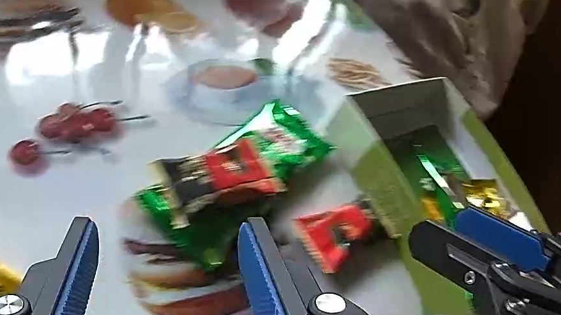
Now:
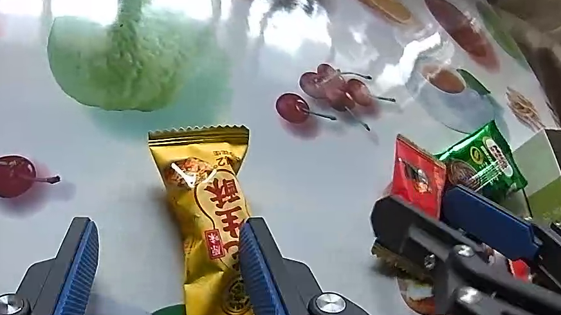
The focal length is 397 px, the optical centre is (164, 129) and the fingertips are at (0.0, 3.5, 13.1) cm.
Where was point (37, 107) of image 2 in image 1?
out of view
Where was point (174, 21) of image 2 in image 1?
out of view
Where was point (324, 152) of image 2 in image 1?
[53, 184]
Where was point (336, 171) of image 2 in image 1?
[63, 199]
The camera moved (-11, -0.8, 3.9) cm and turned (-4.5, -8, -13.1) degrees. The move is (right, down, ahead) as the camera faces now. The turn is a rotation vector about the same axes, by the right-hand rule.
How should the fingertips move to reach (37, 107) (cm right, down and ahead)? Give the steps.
Same point in image 1: out of view, so can't triangulate
Estimated depth ≈ 15.8 cm
Right of the camera ≈ -5.3 cm
Down from the camera ≈ -0.9 cm
Offset = (right, down, depth) - fingertips = (-5.3, -0.9, 15.8) - (0.0, 3.5, 13.1) = (-5.3, -4.4, 2.7) cm
Between the fingers? no
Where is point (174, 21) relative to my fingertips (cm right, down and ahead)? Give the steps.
Same point in image 1: out of view, so can't triangulate
Estimated depth ≈ 20.2 cm
Right of the camera = (x - centre x) * depth / focal length = (174 - 164) * 20.2 / 397 = 0.5 cm
Down from the camera = (y - centre y) * depth / focal length = (21 - 129) * 20.2 / 397 = -5.5 cm
Offset = (right, down, depth) - fingertips = (0.5, -5.5, 20.2) - (0.0, 3.5, 13.1) = (0.5, -9.0, 7.1) cm
Between the fingers? no
